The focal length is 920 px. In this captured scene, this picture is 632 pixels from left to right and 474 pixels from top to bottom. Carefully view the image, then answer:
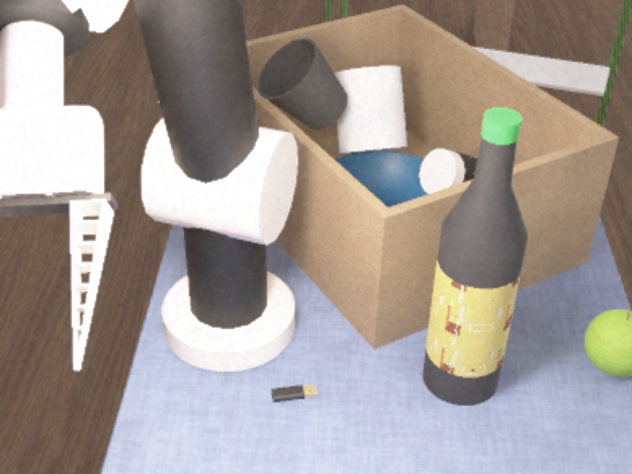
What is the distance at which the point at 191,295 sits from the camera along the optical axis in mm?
930

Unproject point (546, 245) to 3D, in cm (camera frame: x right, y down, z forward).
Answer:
(25.5, 0.9, 102.0)

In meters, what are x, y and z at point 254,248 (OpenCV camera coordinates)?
(-0.059, 0.011, 0.885)

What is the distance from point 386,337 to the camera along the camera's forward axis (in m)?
0.959

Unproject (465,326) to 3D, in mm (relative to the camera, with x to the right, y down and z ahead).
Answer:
(136, 82, 838)

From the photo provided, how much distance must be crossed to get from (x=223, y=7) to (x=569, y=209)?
0.489 m

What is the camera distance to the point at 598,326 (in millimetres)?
915

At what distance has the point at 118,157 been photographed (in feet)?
9.547

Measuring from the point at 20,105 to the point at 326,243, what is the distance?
42.8 centimetres

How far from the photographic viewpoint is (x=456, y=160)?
3.287 feet

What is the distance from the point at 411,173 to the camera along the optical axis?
117.3 centimetres

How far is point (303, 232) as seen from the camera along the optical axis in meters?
1.026

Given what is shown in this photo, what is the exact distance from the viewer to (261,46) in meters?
1.155

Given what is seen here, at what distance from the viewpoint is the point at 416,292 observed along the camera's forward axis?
3.094 ft
